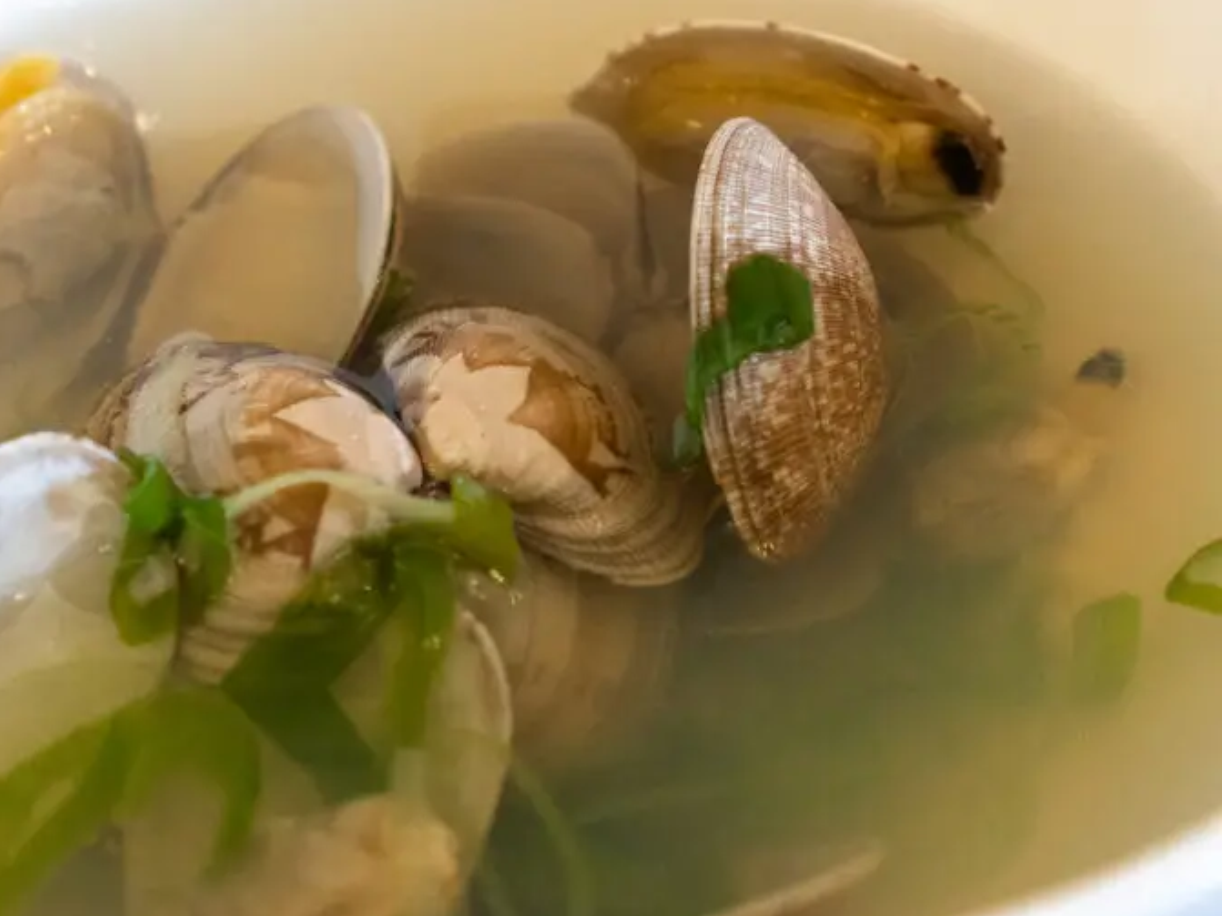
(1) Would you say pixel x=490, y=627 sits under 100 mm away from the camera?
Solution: No.
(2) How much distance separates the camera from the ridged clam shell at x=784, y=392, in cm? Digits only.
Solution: 28.8
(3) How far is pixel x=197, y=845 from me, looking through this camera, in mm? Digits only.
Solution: 267
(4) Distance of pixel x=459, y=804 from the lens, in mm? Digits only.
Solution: 270
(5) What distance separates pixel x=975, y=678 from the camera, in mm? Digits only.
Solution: 293
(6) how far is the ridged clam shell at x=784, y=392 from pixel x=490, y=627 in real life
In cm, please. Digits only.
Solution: 3.4
